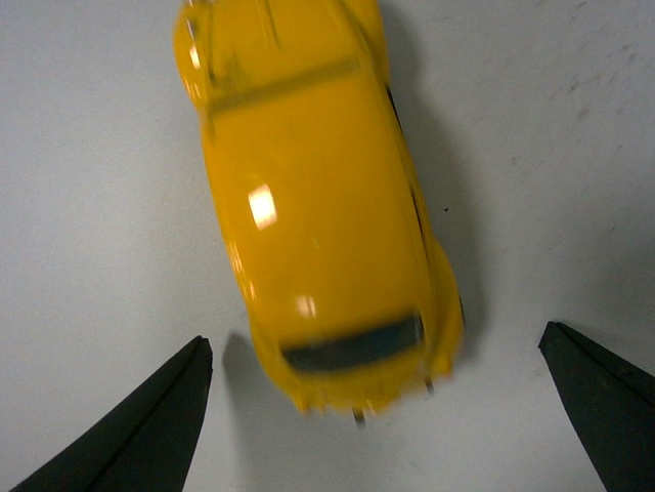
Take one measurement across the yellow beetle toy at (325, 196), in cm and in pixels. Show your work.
Physical size ≈ 4.0 cm
Edges: (220, 227), (416, 171)
Size in the image = √((416 − 220)² + (227 − 171)²) = 204 px
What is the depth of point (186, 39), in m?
0.076
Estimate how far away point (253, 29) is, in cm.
7.3
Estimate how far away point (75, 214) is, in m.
0.109
